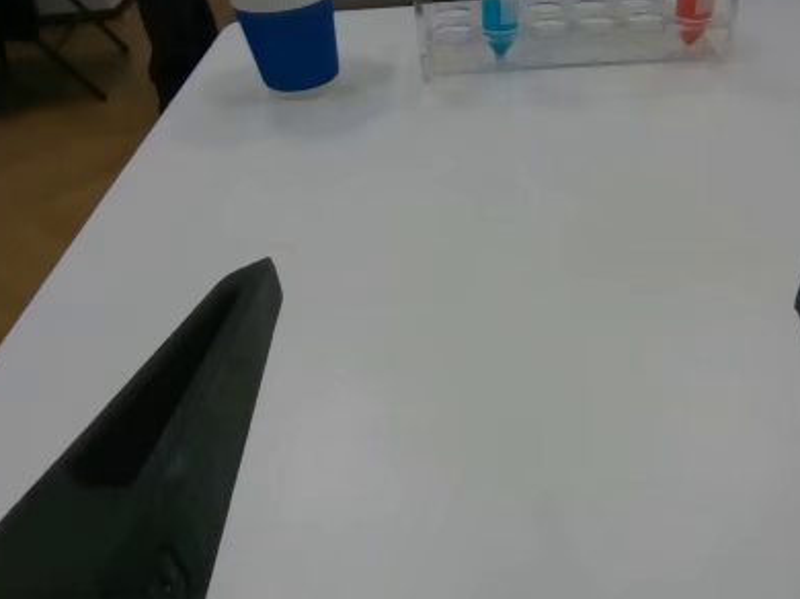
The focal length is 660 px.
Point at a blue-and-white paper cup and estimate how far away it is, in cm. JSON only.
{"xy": [290, 42], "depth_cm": 47.0}
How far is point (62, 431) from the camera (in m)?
0.284
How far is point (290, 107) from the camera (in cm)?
49.2
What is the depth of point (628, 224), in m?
0.369
